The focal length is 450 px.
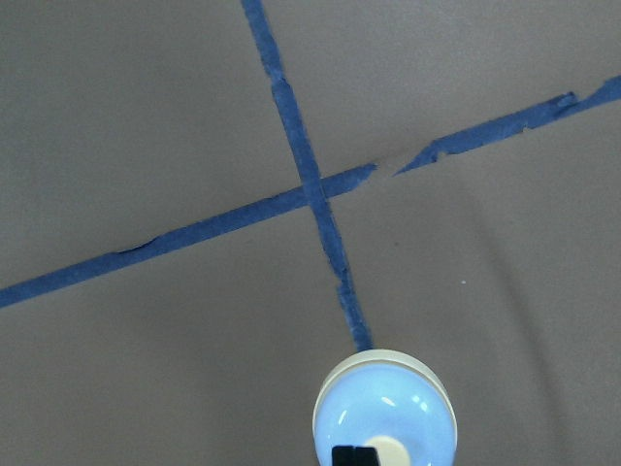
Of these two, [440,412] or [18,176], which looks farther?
[18,176]

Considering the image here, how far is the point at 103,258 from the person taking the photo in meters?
0.238

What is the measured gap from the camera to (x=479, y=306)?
0.209 metres

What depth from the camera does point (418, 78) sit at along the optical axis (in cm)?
21.4

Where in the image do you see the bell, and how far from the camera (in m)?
[385,412], 0.178 m

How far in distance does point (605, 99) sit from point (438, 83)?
7.4 centimetres

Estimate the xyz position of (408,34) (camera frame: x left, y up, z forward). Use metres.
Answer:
(-0.047, 0.094, 0.215)

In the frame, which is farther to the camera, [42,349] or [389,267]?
[42,349]

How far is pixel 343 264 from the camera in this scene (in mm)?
219

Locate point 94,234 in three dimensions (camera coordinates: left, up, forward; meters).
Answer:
(0.116, -0.002, 0.239)

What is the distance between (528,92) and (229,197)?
0.151 metres

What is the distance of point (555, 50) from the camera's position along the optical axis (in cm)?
20.5

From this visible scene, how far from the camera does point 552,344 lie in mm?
204

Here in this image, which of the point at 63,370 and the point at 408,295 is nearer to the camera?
the point at 408,295

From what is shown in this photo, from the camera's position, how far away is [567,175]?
0.668 ft

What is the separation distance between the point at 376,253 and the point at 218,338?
0.298ft

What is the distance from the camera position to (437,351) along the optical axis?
211mm

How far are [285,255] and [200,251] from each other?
4.5 centimetres
